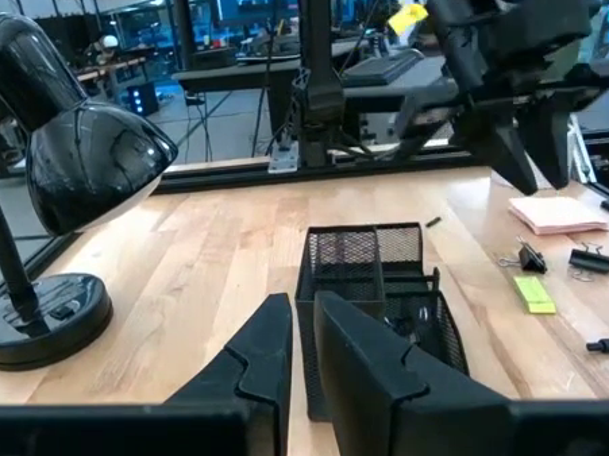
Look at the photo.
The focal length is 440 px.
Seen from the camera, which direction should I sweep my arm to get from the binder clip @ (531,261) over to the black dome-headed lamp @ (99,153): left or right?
left
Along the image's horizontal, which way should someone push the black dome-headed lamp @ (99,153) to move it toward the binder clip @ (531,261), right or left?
right
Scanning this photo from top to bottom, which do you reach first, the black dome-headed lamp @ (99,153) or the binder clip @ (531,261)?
the black dome-headed lamp
